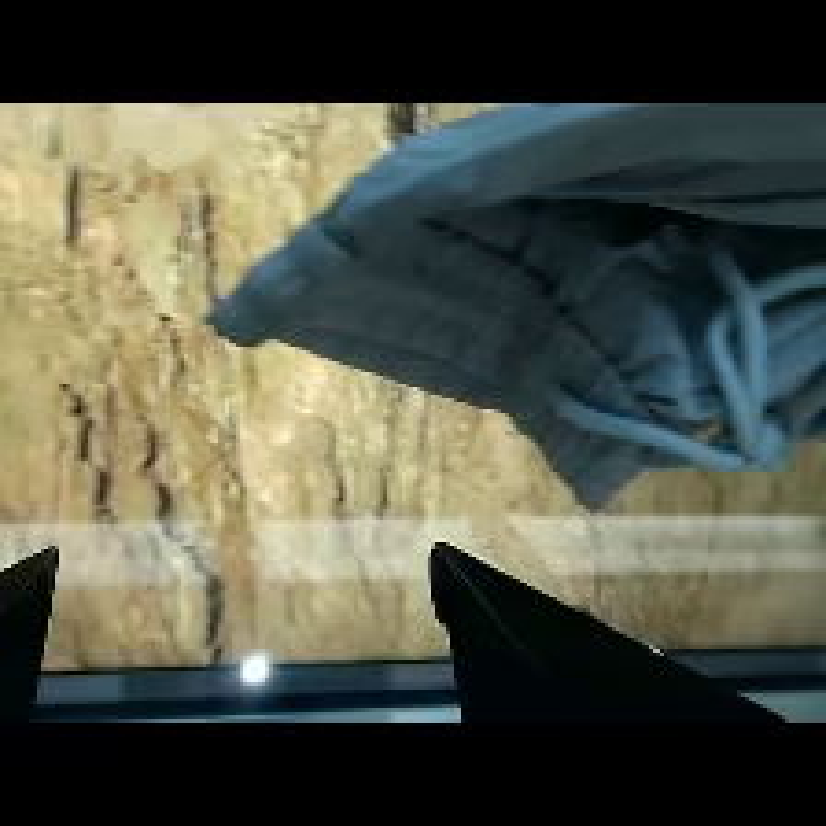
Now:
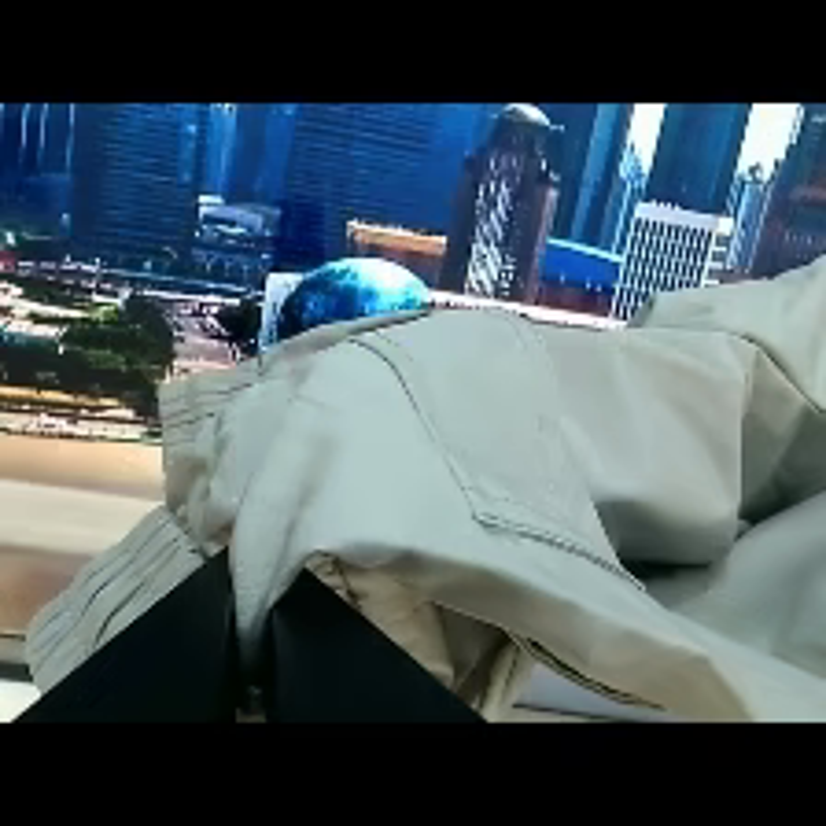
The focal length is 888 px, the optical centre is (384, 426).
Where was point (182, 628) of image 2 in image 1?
on the gripper
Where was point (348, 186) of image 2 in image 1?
out of view
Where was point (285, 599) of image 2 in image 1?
on the gripper
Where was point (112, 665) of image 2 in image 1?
on the gripper
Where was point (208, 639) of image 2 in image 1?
on the gripper
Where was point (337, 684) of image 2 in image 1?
on the gripper
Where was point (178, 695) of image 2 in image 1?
on the gripper
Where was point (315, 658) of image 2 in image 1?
on the gripper
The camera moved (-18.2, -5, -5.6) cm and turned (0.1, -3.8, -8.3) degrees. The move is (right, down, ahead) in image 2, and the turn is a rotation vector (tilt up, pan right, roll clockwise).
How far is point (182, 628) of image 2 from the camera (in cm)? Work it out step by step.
In image 1: it moves with the camera, so can't triangulate
Depth by eye: about 12.2 cm
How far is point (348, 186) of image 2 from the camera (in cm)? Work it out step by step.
In image 1: out of view, so can't triangulate
Depth by eye: about 39.4 cm
